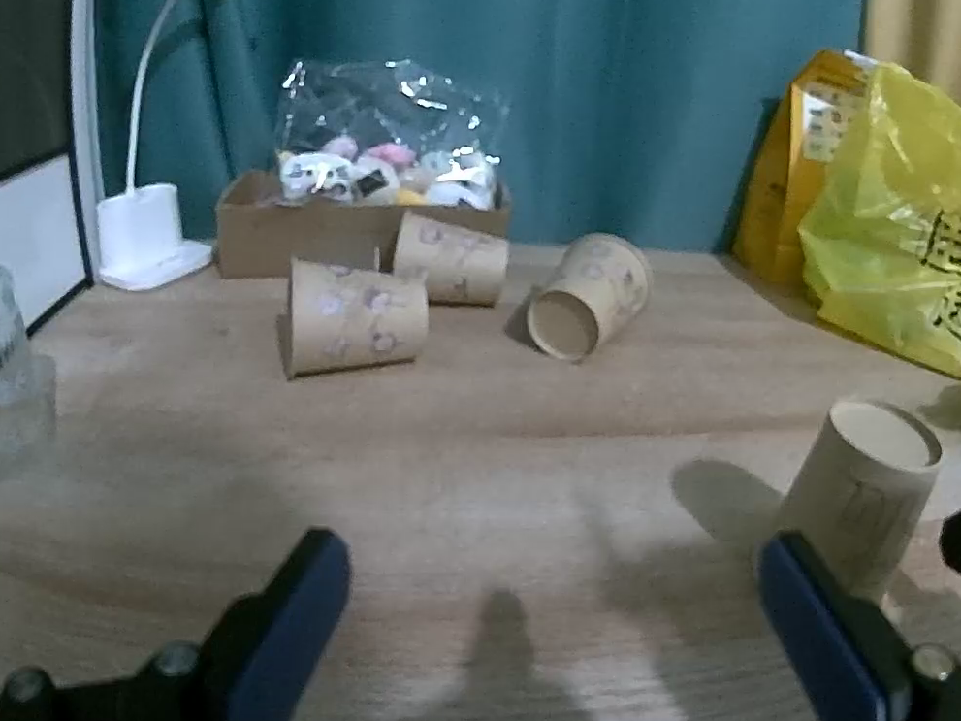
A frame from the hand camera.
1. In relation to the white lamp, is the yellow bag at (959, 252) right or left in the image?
right
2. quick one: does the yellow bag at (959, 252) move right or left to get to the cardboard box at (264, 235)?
left
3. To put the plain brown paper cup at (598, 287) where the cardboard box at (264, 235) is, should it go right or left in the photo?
left
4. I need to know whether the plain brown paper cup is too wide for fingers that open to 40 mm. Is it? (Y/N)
Y
